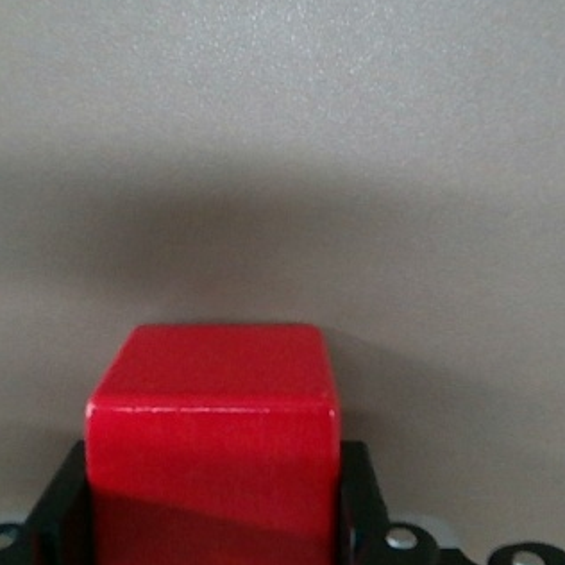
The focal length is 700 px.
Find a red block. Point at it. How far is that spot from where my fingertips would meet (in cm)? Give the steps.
Where the fingertips would meet: pixel (217, 478), depth: about 16.4 cm
Red block: pixel (213, 419), depth: about 13.3 cm
Forward = object depth - fingertip depth = 13.3 - 16.4 = -3.1 cm
Right of the fingertips: about 0.1 cm
Down from the fingertips: about -2.3 cm
Total distance = sqrt(forward^2 + right^2 + down^2) = sqrt((-3.1)^2 + 0.1^2 + (-2.3)^2) = 3.9 cm
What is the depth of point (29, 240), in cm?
17.6
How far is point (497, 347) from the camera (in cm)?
18.1
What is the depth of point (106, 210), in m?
0.175
